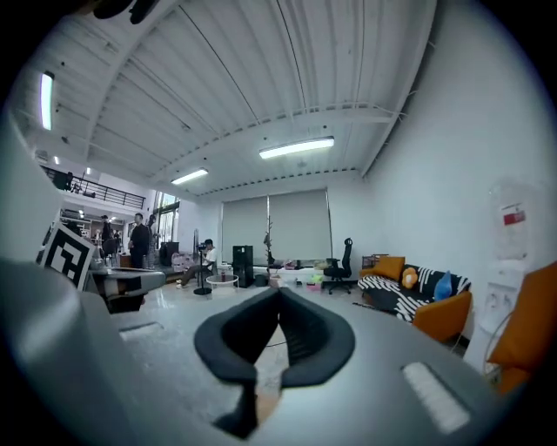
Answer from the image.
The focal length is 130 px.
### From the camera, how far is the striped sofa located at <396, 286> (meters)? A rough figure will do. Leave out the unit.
1.37

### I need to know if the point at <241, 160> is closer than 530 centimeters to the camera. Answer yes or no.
yes

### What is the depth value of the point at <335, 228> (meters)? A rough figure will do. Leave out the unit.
3.13

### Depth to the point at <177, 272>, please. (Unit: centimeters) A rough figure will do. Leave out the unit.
318

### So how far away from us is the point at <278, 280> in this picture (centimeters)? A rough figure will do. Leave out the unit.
296

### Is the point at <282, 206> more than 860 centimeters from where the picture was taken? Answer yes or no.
no

